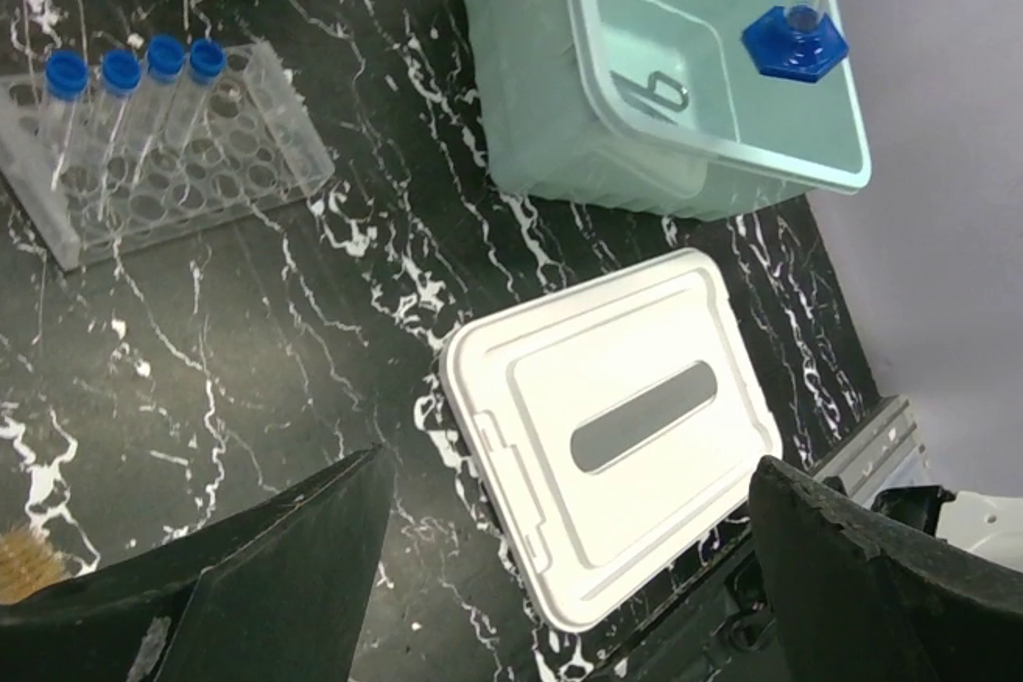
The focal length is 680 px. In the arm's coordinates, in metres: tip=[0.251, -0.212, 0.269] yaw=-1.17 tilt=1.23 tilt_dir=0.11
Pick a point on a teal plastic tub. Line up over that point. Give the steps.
Teal plastic tub: pixel (639, 120)
Going straight down, the gripper lands at: (251, 510)
Offset right in the picture ≈ 0.132 m
Offset up in the picture ≈ 0.205 m
Picture right, in the arm's axes = (cos(yaw), sin(yaw)) = (cos(-1.17), sin(-1.17)) = (0.390, -0.921)
Picture up, in the arm's axes = (-sin(yaw), cos(yaw)) = (0.921, 0.390)
Move = offset right · picture right + offset up · picture up = 0.132 · (0.390, -0.921) + 0.205 · (0.921, 0.390) = (0.240, -0.042) m
Target = tip + move = (0.251, -0.212) + (0.240, -0.042) = (0.491, -0.254) m
Length of the move = √(0.240² + (-0.042)²) = 0.244 m
Lined up before the move (within 0.02 m)? 0.244 ≥ 0.02, so no
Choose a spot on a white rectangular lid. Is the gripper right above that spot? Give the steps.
White rectangular lid: pixel (617, 421)
Going straight down, the gripper lands at: (251, 510)
Offset right in the picture ≈ 0.235 m
Offset up in the picture ≈ 0.073 m
Picture right, in the arm's axes = (cos(yaw), sin(yaw)) = (cos(-1.17), sin(-1.17)) = (0.390, -0.921)
Picture up, in the arm's axes = (-sin(yaw), cos(yaw)) = (0.921, 0.390)
Move = offset right · picture right + offset up · picture up = 0.235 · (0.390, -0.921) + 0.073 · (0.921, 0.390) = (0.159, -0.188) m
Target = tip + move = (0.251, -0.212) + (0.159, -0.188) = (0.410, -0.400) m
Length of the move = √(0.159² + (-0.188)²) = 0.246 m
Lined up (within 0.02 m)? 0.246 ≥ 0.02, so no
